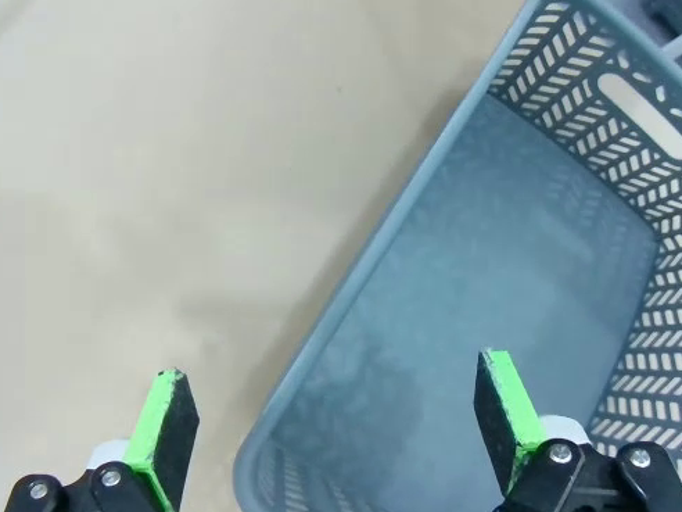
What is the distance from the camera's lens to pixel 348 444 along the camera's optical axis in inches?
11.31

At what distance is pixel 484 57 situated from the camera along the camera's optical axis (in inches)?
14.04

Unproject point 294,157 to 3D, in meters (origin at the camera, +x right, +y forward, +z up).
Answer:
(-0.029, 0.314, 0.062)

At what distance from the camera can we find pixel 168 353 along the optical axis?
0.280 metres

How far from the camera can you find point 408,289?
1.015ft

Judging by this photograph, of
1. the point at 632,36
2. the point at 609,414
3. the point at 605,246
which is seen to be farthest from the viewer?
the point at 605,246

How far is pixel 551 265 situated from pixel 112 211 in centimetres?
29.0

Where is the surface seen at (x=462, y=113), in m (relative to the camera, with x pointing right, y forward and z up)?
(0.050, 0.199, 0.059)

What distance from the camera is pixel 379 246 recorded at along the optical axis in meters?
0.184

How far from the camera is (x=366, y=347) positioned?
0.299 m

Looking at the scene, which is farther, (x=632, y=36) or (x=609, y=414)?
(x=609, y=414)

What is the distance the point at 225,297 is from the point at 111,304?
0.069 m

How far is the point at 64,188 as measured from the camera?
0.283 meters

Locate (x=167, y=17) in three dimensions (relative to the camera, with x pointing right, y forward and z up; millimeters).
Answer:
(-123, 314, 166)

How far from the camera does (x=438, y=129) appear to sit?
33.8 cm

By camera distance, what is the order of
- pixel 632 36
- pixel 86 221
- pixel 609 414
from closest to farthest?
pixel 632 36, pixel 86 221, pixel 609 414

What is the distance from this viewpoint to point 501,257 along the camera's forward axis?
12.77 inches

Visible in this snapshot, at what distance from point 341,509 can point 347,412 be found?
7.1 cm

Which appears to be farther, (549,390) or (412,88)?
(412,88)

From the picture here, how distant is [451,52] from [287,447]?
0.296 metres

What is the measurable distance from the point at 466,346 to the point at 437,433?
0.058 meters

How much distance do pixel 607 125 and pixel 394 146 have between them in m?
0.149
